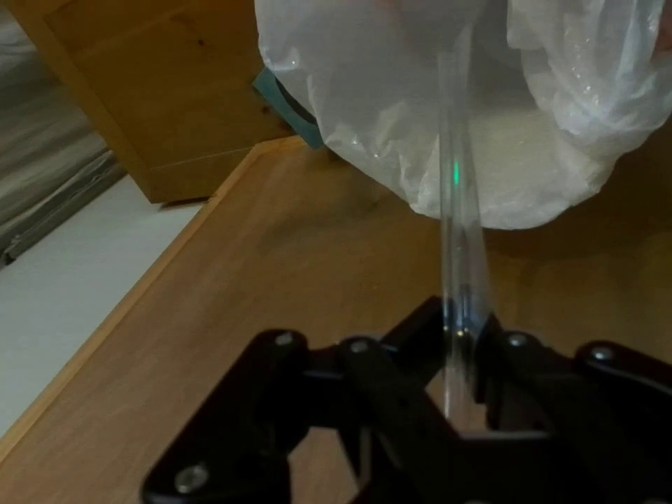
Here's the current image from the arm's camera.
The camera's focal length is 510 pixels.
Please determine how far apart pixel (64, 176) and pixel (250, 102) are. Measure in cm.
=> 59.2 cm
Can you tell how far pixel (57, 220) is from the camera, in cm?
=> 113.2 cm
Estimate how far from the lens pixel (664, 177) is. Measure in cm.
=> 38.6 cm
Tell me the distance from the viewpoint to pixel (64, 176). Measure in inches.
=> 45.3 in
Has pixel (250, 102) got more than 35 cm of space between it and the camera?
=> Yes
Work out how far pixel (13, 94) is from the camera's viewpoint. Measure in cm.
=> 105.7 cm
